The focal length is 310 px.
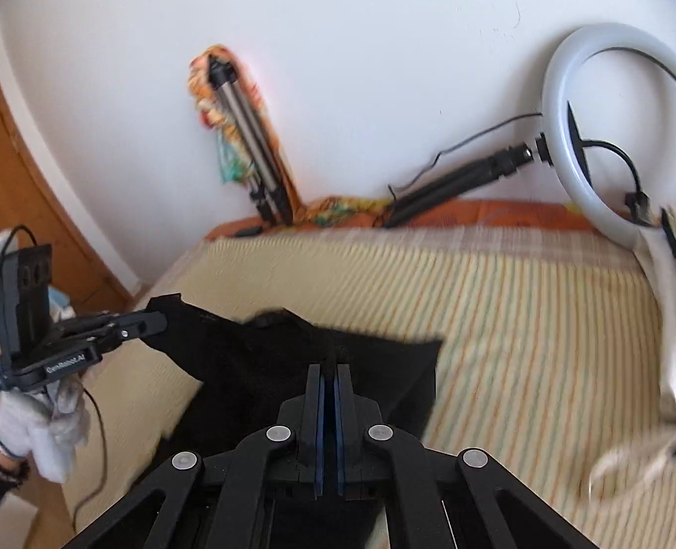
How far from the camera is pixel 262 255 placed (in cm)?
45.3

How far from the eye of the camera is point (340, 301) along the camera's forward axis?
0.315 metres

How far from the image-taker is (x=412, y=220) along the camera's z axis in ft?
1.250

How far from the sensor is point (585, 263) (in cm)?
23.3

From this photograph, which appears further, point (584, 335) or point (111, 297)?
point (111, 297)

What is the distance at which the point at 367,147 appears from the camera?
407mm

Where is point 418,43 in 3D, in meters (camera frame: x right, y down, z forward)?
(0.095, -0.276, 0.273)

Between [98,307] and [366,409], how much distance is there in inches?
63.25

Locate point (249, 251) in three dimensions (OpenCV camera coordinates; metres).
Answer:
(-0.142, -0.038, 0.478)

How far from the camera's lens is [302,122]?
1.357 ft

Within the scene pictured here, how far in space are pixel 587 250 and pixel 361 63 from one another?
1.129ft

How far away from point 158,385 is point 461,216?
0.427m

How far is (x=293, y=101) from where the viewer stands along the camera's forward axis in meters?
0.393

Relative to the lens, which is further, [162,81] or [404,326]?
[162,81]

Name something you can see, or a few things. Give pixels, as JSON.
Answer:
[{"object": "black garment", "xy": [245, 361]}]

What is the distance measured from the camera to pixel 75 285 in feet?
3.376

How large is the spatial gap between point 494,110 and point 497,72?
0.051 metres

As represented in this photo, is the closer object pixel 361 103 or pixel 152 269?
pixel 361 103
